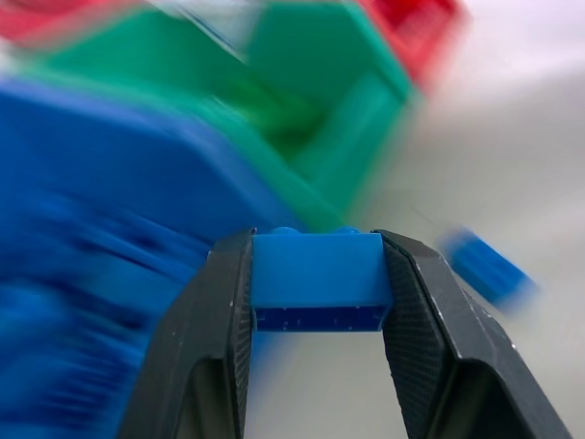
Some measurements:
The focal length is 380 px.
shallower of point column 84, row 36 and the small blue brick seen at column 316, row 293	the small blue brick seen at column 316, row 293
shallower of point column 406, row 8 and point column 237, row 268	point column 237, row 268
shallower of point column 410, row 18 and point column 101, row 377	point column 101, row 377
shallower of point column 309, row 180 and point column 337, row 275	point column 337, row 275
